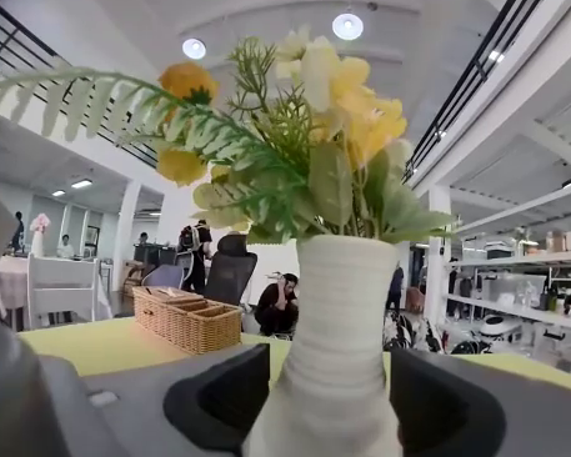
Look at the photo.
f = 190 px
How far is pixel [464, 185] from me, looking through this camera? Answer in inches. 94.2 inches.
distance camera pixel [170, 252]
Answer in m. 3.364 meters.
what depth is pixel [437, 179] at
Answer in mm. 2147 millimeters.
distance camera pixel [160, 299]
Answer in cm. 41.4 centimeters.
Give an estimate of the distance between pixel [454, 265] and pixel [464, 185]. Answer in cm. 176.2 centimeters.
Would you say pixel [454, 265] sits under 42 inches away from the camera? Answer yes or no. No.
